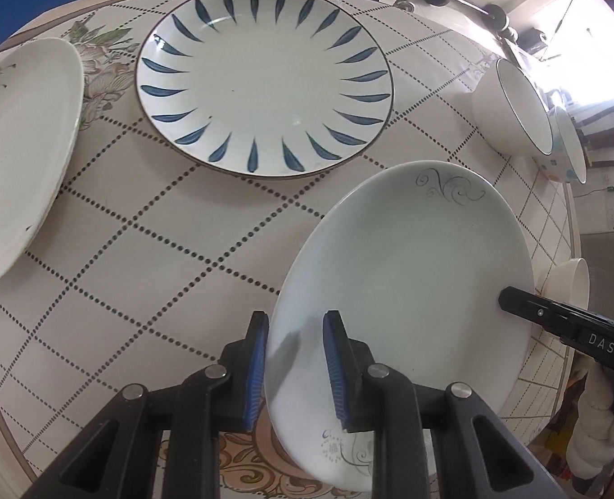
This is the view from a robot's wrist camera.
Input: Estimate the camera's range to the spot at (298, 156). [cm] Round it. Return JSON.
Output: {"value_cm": 17}
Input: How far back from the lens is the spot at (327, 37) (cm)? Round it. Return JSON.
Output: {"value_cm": 18}
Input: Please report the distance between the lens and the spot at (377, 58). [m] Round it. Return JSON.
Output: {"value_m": 0.17}
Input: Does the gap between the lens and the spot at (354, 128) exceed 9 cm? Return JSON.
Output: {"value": true}
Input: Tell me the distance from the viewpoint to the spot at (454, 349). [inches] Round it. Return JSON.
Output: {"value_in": 7}
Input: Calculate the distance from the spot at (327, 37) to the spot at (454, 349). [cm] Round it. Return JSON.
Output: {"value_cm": 27}
